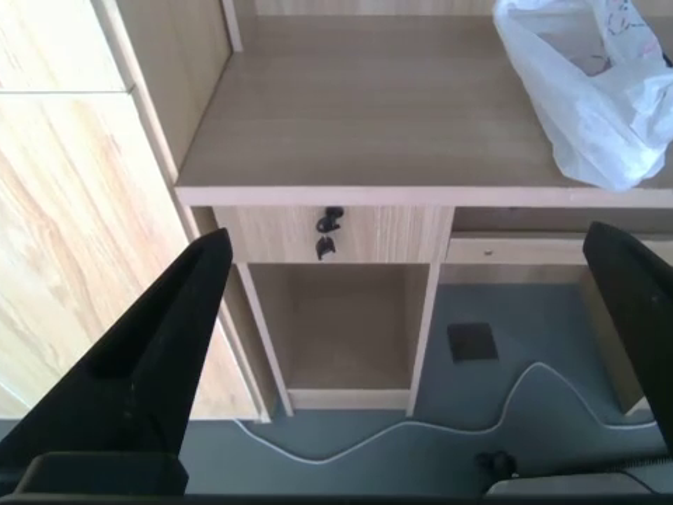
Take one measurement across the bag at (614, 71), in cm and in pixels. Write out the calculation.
Physical size ~ 15.5 cm
Opposite edges: (534, 107), (661, 50)
Size in pixels = sqrt((661 - 534)**2 + (107 - 50)**2) = 139 px
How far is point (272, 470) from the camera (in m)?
0.933
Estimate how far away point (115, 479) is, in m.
0.063
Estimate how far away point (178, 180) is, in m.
0.485
